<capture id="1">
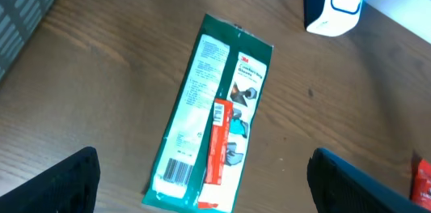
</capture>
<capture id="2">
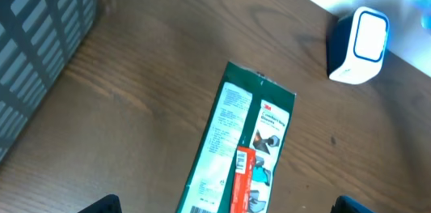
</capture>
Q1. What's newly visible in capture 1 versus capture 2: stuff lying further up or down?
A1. down

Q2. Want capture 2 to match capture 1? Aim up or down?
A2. down

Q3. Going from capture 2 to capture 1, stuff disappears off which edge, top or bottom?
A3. top

